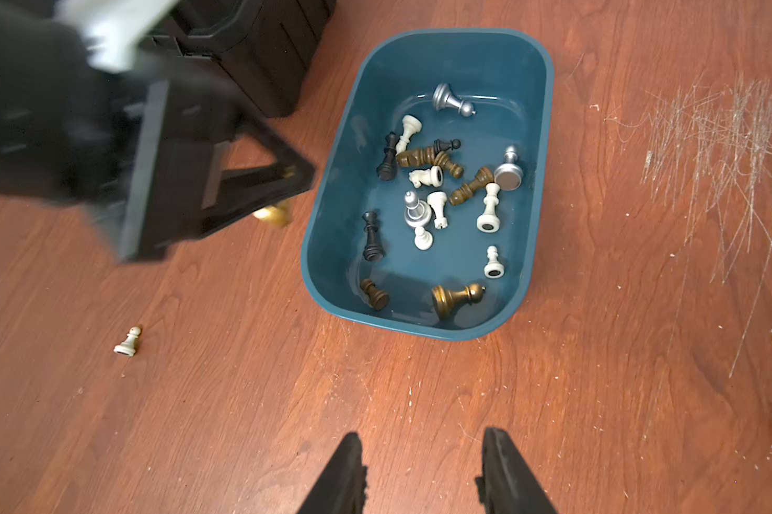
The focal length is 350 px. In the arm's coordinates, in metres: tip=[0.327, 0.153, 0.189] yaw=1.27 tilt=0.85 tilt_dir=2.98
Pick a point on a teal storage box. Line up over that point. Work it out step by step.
Teal storage box: at (494, 65)
Going straight down, the gripper lands at: (471, 424)
Error right in the image ≈ 0.034 m
Error up in the image ≈ 0.283 m
Image right, in the arm's axes = (cos(yaw), sin(yaw)) = (cos(1.27), sin(1.27)) = (0.296, 0.955)
Image up, in the arm's axes = (-sin(yaw), cos(yaw)) = (-0.955, 0.296)
Move = error right × image right + error up × image up = 0.034 × (0.296, 0.955) + 0.283 × (-0.955, 0.296) = (-0.260, 0.116) m
Goal = tip + move = (0.327, 0.153) + (-0.260, 0.116) = (0.067, 0.269) m
Length of the move = √((-0.260)² + 0.116²) = 0.285 m
Lined up before the move (within 0.02 m)? 0.285 ≥ 0.02, so no
